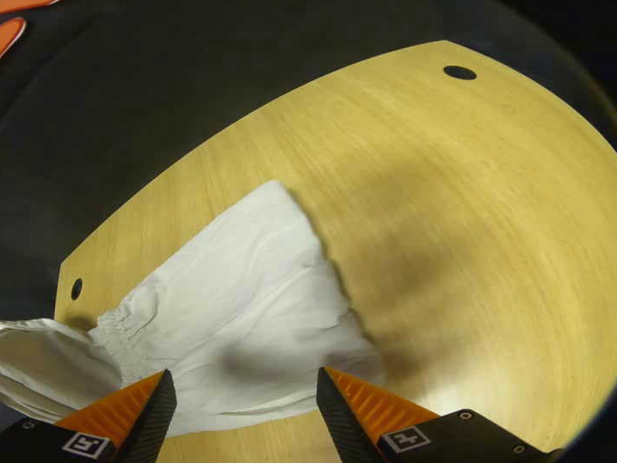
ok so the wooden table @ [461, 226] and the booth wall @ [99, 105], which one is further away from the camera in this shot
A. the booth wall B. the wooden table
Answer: A.
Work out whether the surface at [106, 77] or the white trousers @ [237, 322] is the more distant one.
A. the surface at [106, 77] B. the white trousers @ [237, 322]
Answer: A.
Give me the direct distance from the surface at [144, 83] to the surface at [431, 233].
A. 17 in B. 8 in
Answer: A.
